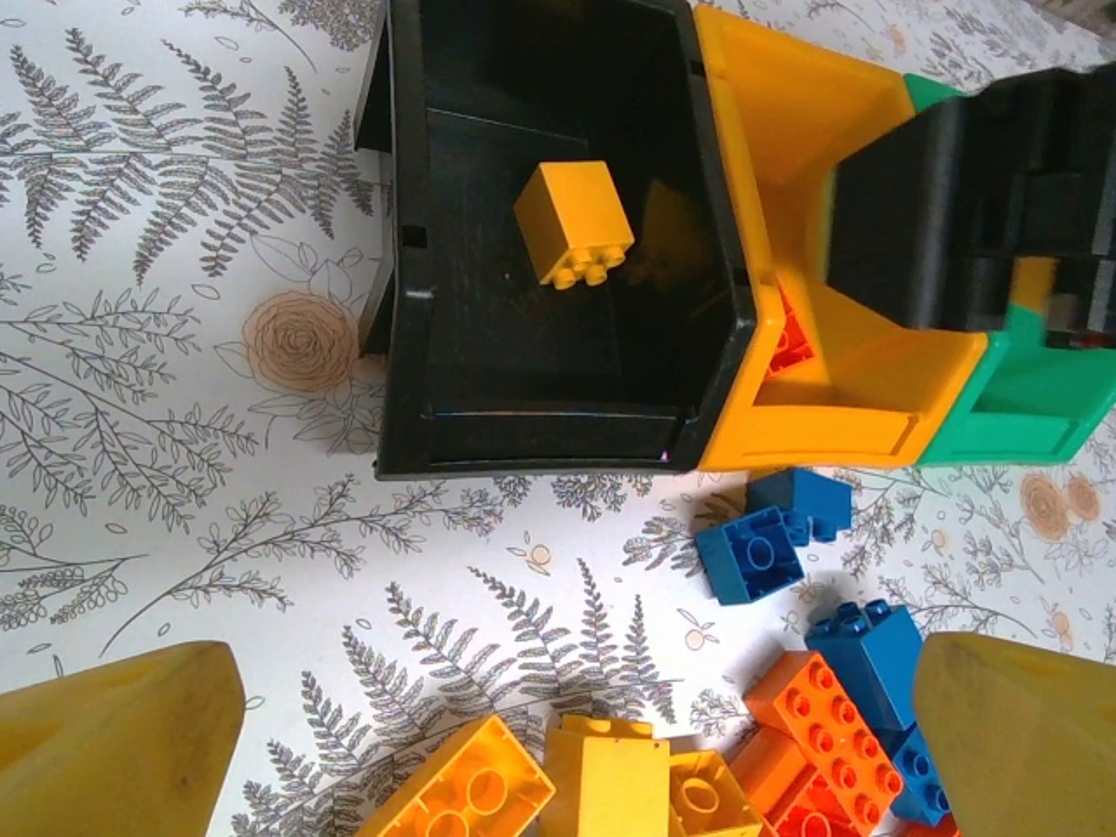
If the frame stays fixed, which way must the picture move to put the blue brick at pixel 869,646 in the centre, right or left? -> left
If the blue brick at pixel 869,646 were dragged vertically to the bottom of the photo, would the bottom-left quarter contain it? -> no
